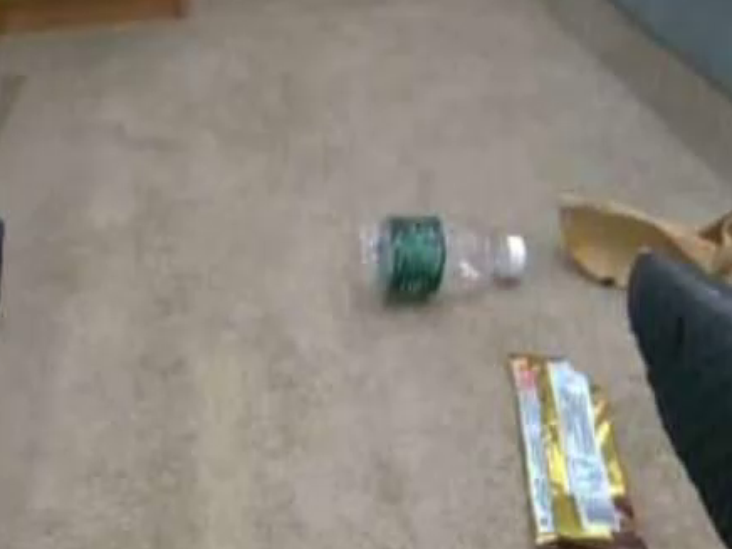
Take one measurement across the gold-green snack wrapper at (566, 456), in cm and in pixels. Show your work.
True size ≈ 7.8 cm
Edge pixels: (522, 464), (614, 449)
Apparent size = √((614 - 522)² + (464 - 449)²) = 93 px
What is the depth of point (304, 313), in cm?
84.5
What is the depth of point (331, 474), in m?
0.67
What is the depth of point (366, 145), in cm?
113.2
